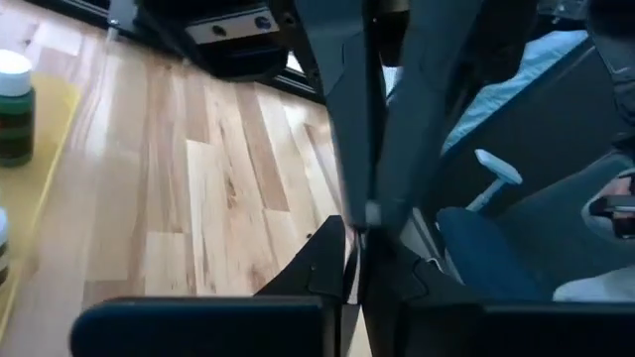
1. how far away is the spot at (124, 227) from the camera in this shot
Roughly 0.305 m from the viewpoint.
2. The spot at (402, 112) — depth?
Depth: 0.079 m.
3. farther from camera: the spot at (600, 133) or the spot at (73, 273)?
My answer is the spot at (600, 133).
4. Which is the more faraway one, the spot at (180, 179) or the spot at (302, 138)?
I'd go with the spot at (302, 138).
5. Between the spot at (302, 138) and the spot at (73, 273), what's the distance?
Roughly 0.395 m.
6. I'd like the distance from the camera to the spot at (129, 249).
The camera is 0.294 m from the spot at (129, 249).
